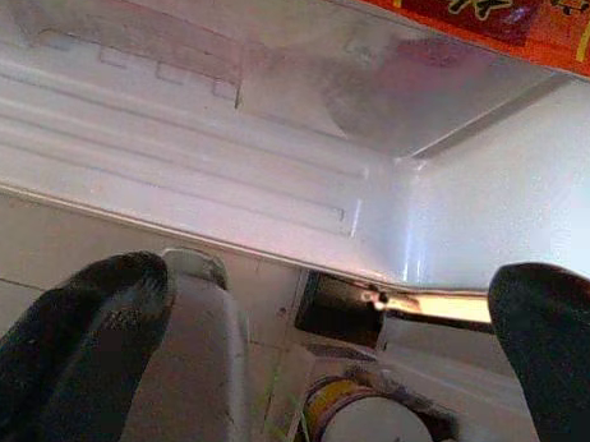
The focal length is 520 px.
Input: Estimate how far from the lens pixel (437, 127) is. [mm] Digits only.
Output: 426
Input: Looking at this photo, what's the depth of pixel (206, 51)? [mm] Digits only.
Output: 417
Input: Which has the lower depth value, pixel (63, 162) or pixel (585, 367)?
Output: pixel (585, 367)
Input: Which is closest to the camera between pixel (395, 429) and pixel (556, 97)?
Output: pixel (556, 97)
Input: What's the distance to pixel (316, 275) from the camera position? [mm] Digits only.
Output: 573
